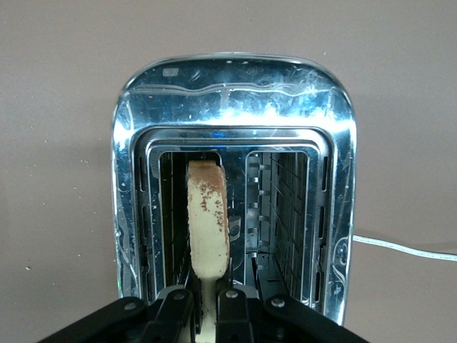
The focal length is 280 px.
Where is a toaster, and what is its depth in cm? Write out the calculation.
Pixel: (270, 117)
Edges: (112, 175), (353, 193)
Size in the image = sqrt((353 - 112)^2 + (193 - 175)^2) = 242 px
Actual size: about 14.7 cm
Depth = focal length * actual size / size in the image = 280 * 14.7 / 242 = 17.0 cm
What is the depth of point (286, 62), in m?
0.157
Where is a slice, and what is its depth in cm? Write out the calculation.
Pixel: (207, 192)
Edges: (191, 252), (228, 250)
Size in the image = sqrt((228 - 191)^2 + (252 - 250)^2) = 37 px
Actual size: about 1.9 cm
Depth = focal length * actual size / size in the image = 280 * 1.9 / 37 = 14.4 cm
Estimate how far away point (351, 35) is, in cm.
32.1
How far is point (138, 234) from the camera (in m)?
0.169
